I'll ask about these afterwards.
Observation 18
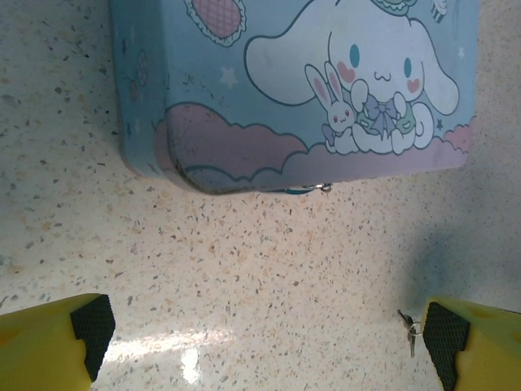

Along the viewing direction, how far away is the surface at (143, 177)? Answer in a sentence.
Measured from the camera, the surface at (143, 177) is 14.7 cm away.

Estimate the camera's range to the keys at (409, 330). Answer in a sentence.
The camera's distance to the keys at (409, 330) comes out to 29.3 cm.

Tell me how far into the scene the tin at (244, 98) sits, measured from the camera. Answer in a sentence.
The z-distance from the camera to the tin at (244, 98) is 9.2 cm.

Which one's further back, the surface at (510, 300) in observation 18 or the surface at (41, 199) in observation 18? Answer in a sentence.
From the camera's viewpoint, the farther of the surface at (510, 300) in observation 18 and the surface at (41, 199) in observation 18 is the surface at (510, 300) in observation 18.

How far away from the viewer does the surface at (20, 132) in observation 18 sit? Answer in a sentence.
From the lens, the surface at (20, 132) in observation 18 is about 12.2 cm away.

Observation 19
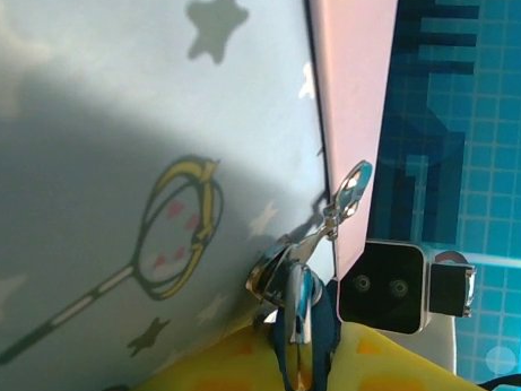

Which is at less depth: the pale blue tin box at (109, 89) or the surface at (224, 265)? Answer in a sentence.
Out of the pale blue tin box at (109, 89) and the surface at (224, 265), closest to the camera is the pale blue tin box at (109, 89).

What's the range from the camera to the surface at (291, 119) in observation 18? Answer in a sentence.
The camera sees the surface at (291, 119) in observation 18 at a depth of 10.2 cm.

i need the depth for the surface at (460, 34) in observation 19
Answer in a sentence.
The photo places the surface at (460, 34) in observation 19 at a depth of 64.8 cm.

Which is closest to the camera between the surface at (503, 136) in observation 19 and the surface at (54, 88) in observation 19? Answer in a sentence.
From the camera's viewpoint, the closer of the surface at (503, 136) in observation 19 and the surface at (54, 88) in observation 19 is the surface at (54, 88) in observation 19.

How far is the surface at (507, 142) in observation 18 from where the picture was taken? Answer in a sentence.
Judging by eye, the surface at (507, 142) in observation 18 is 39.3 cm from the camera.

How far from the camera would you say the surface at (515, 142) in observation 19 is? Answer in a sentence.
From the lens, the surface at (515, 142) in observation 19 is about 63.2 cm away.

